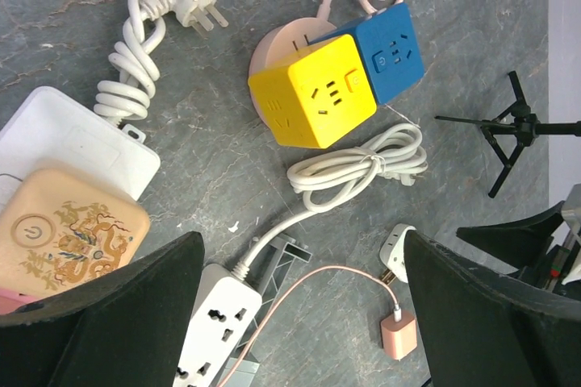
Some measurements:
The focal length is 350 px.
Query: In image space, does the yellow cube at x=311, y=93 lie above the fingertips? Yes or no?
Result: Yes
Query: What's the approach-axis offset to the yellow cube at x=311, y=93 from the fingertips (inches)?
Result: 4.4 in
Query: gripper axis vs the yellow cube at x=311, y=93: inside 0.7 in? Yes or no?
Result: Yes
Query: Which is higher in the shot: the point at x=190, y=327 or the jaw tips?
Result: The jaw tips
